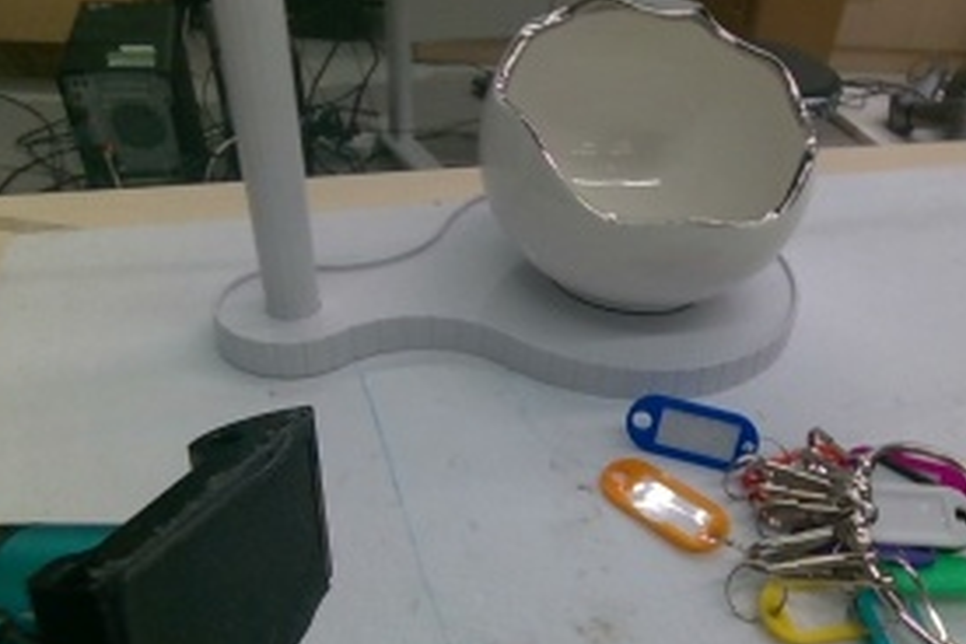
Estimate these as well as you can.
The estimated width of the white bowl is 129 mm.
